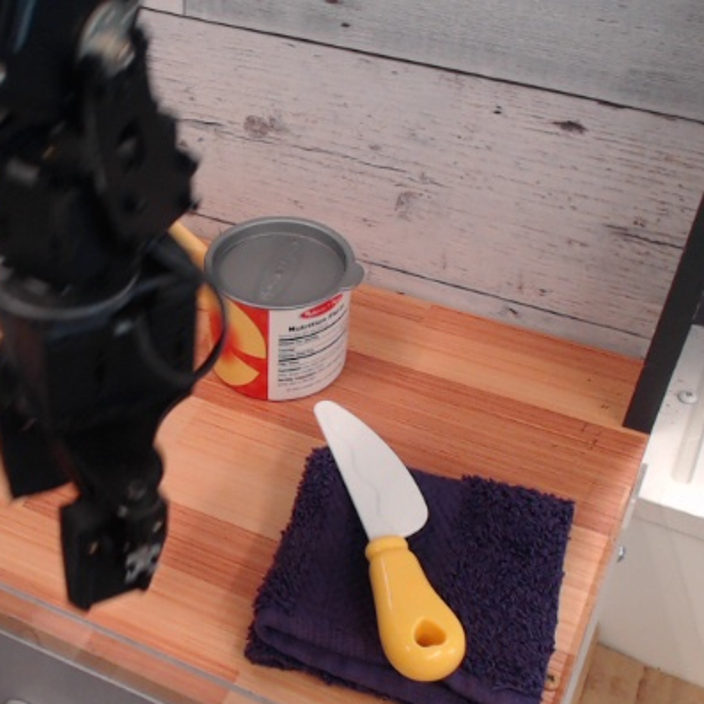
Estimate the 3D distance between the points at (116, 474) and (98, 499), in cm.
1.4
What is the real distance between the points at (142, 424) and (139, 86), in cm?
9.9
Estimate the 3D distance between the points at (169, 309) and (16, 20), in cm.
10.7
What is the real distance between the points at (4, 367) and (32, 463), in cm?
4.0
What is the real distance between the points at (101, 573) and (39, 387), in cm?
6.5
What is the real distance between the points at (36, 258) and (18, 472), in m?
0.114
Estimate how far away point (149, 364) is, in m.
0.304
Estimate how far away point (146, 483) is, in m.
0.290
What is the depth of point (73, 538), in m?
0.305
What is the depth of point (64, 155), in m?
0.258
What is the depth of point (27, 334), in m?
0.292
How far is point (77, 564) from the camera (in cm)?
31.2
